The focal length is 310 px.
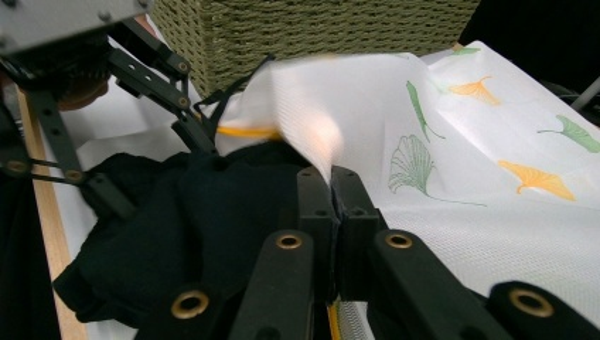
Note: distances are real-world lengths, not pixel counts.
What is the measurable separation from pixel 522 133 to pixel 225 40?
1.040 ft

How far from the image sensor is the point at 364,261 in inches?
3.04

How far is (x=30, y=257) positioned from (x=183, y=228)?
0.552 ft

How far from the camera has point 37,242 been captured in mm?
242

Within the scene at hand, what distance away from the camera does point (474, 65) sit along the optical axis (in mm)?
378

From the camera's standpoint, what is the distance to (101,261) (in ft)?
0.47

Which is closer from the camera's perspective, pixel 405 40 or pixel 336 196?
pixel 336 196

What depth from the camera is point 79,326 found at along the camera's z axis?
0.17 m

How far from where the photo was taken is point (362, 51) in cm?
34.9

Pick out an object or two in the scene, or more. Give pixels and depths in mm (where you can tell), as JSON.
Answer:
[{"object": "white cloth", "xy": [312, 106]}, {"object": "garment", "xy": [177, 213], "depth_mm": 168}]

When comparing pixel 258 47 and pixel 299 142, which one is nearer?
pixel 299 142

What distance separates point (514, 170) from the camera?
0.28 metres

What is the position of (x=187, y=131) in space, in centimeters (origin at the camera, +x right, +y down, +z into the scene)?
(-7.4, -2.5, 20.2)

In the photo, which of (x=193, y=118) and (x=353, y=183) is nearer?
(x=353, y=183)

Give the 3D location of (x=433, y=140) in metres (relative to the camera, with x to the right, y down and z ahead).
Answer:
(0.123, -0.026, 0.282)

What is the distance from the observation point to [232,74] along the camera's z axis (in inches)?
11.16

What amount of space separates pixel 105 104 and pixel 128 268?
8.17 inches

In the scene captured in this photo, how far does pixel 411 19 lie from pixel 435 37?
0.214 ft
